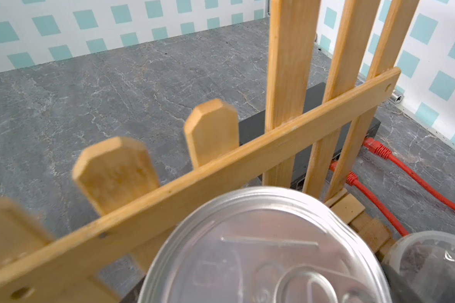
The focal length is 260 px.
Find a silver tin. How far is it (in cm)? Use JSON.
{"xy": [265, 300], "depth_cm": 8.4}
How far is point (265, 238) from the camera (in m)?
0.097
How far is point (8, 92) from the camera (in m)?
0.374
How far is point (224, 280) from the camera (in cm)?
8.7
